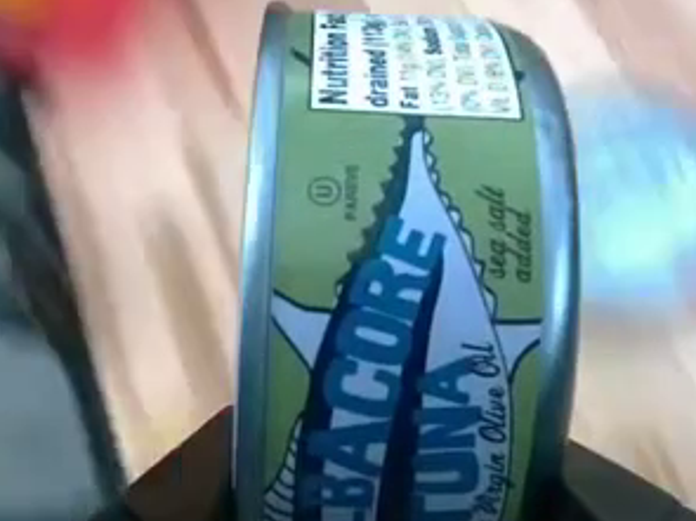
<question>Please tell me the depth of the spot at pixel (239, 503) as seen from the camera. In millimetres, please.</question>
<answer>Around 78 millimetres.</answer>
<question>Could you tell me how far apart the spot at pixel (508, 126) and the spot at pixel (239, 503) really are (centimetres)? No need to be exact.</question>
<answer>Around 5 centimetres.</answer>
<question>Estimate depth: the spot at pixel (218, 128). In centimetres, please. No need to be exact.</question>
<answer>Around 48 centimetres.</answer>
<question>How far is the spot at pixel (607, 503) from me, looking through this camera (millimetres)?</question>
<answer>Around 76 millimetres.</answer>
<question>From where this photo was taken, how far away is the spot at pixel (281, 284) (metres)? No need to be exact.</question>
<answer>Around 0.08 metres.</answer>
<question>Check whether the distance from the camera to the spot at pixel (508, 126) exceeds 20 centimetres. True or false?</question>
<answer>False.</answer>
